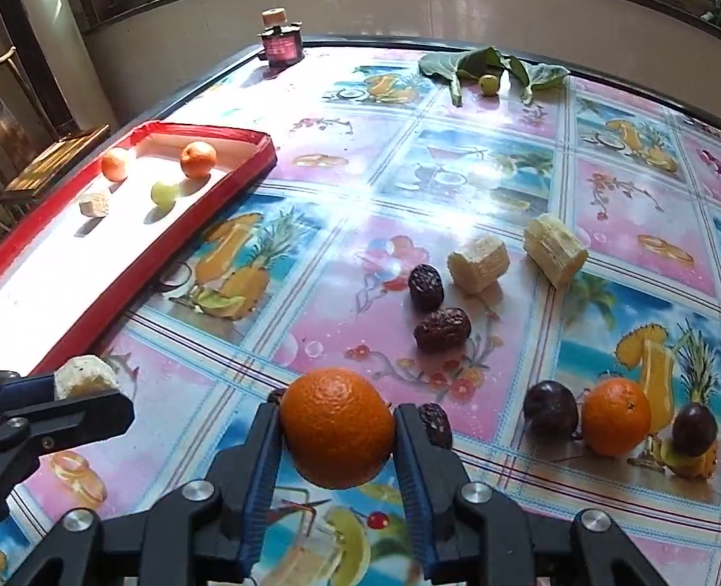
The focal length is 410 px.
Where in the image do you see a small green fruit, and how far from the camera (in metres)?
(486,78), 0.393 metres

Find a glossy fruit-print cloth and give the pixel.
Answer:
[471, 178]

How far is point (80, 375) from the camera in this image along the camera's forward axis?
0.129m

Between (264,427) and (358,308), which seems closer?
(264,427)

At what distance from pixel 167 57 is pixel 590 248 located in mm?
1816

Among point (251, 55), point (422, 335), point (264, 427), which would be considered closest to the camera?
point (264, 427)

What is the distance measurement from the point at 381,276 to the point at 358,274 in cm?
1.4

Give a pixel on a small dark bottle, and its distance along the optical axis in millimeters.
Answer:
[281, 43], 502 millimeters

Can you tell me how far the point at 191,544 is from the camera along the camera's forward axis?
0.057 meters

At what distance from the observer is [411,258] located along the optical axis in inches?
9.96

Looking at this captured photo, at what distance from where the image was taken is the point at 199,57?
4.517ft

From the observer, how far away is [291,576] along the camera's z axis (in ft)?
0.468

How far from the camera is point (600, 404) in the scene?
0.155 metres

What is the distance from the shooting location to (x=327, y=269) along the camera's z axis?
0.254m

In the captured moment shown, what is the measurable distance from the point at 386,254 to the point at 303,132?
0.639 feet

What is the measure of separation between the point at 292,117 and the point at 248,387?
1.026ft

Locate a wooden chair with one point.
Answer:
(28, 145)

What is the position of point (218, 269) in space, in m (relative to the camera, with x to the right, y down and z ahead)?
(-0.097, -0.017, 0.266)

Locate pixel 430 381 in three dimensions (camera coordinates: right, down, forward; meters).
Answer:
(0.036, 0.044, 0.200)

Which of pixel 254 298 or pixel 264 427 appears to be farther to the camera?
pixel 254 298

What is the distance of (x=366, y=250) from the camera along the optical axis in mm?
261
